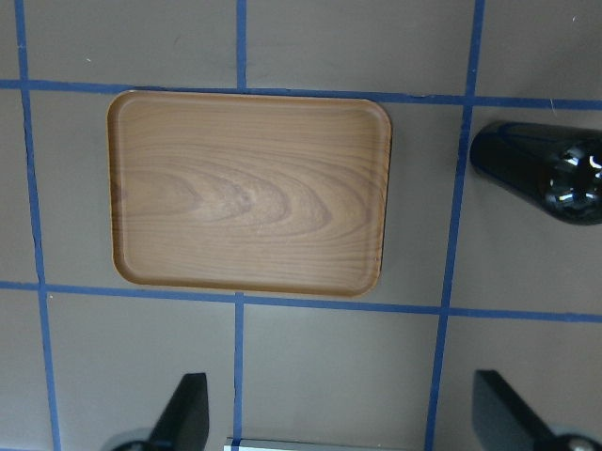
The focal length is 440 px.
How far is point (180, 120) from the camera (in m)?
0.479
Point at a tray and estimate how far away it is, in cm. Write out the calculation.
Location: (256, 193)
Opposite edges: (110, 187), (385, 199)
Size in the image = sqrt((385 - 110)^2 + (199 - 187)^2) = 275 px
Physical size ≈ 31.3 cm
Distance from the camera = focal length * physical size / size in the image = 440 * 31.3 / 275 = 50.1 cm
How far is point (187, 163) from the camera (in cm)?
48.8
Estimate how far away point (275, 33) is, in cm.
45.5
